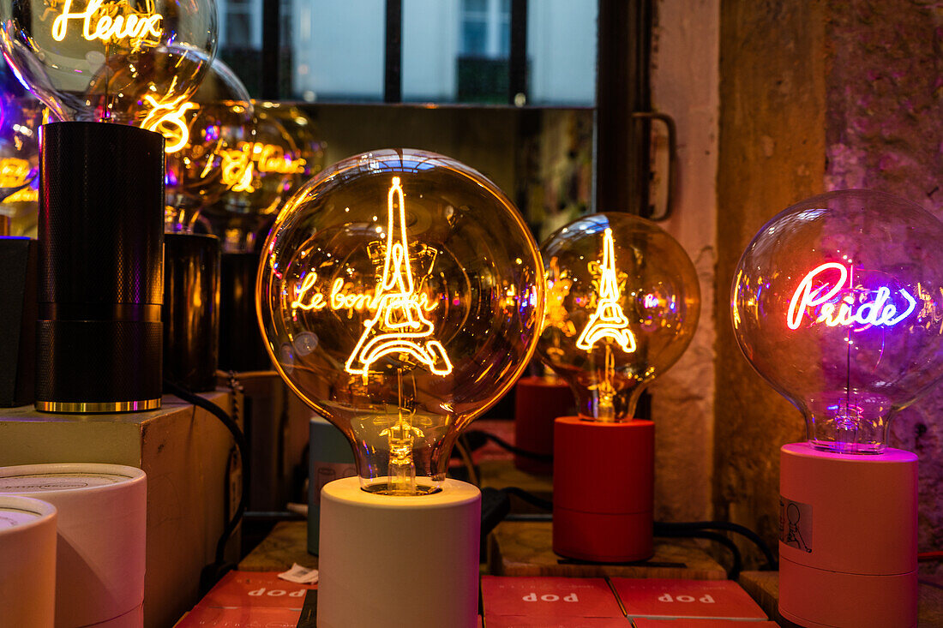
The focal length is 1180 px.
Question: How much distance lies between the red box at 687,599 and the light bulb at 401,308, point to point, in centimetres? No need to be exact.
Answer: 24

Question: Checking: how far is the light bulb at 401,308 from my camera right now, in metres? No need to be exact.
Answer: 0.51

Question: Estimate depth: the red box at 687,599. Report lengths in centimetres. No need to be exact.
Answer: 63

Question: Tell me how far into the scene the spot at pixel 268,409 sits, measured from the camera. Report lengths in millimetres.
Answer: 796

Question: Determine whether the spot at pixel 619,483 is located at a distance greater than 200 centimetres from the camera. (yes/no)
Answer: No.

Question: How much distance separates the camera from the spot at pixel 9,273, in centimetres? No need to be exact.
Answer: 59

